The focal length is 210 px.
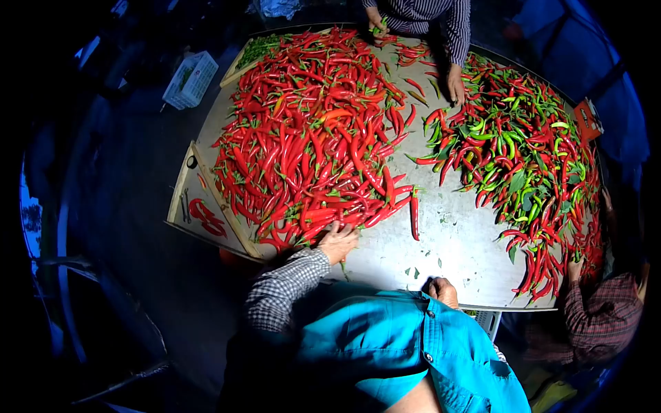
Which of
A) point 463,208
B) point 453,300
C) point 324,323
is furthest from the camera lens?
point 463,208

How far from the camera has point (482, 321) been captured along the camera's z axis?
940 millimetres

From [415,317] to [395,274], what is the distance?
35.9 centimetres

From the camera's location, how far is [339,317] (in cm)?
26.9

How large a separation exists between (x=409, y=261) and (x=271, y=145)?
22.09 inches

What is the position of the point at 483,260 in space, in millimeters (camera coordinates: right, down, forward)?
(485, 165, 537)

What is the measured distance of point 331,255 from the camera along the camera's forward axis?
1.760ft

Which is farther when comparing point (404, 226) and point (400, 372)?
point (404, 226)

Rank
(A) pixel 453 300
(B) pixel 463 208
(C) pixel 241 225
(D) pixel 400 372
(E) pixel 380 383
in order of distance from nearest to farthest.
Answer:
(E) pixel 380 383 < (D) pixel 400 372 < (A) pixel 453 300 < (B) pixel 463 208 < (C) pixel 241 225

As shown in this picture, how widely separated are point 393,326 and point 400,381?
9.0cm

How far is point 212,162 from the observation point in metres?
0.76

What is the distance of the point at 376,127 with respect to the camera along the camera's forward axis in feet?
2.14

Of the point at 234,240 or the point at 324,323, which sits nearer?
the point at 324,323

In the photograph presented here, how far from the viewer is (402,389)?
0.437 ft

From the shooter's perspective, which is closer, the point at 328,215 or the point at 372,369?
the point at 372,369

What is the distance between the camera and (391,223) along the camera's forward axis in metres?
0.62

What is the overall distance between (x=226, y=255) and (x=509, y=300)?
127.4 centimetres

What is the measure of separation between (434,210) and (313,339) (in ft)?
1.74

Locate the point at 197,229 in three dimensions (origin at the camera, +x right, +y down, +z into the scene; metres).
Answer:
(-0.545, 0.080, 0.731)

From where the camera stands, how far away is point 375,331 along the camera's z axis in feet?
0.72

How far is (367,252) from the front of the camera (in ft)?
2.03

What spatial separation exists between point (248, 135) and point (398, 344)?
73.2 cm

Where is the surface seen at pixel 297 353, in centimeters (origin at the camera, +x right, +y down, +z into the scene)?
(-4.0, 16.5, 19.9)
